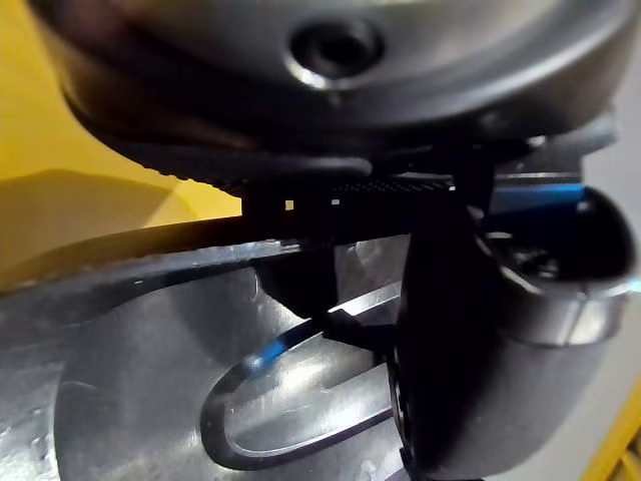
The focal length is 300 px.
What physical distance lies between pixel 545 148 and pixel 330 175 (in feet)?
0.129

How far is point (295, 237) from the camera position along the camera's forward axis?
0.249 ft

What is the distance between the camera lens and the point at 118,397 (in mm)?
78

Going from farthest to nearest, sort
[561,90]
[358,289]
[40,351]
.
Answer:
[358,289]
[40,351]
[561,90]

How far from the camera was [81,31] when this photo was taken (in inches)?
1.54

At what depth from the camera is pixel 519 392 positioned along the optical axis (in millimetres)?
52

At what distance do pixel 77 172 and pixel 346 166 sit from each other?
0.134 metres

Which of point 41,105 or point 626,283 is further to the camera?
point 41,105

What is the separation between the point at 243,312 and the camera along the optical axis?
0.291 feet

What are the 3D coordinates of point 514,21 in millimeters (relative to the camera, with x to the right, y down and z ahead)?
(22, -29, 36)

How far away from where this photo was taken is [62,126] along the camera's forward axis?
0.398 ft

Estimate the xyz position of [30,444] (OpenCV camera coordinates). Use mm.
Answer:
(-68, 42, 65)

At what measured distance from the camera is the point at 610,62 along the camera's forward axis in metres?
0.040

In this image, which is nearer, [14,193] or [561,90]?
[561,90]

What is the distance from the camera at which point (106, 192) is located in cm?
13.8

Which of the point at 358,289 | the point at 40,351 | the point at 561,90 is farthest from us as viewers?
the point at 358,289

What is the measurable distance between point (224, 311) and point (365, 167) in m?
0.056

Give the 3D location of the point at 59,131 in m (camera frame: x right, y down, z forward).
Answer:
(-0.112, -0.051, 0.121)

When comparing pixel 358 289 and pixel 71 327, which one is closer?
pixel 71 327

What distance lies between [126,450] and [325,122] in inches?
3.91

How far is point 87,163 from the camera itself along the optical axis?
0.432 feet

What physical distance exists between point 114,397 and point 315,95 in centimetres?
8.7

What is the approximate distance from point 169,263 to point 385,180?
5.2 cm
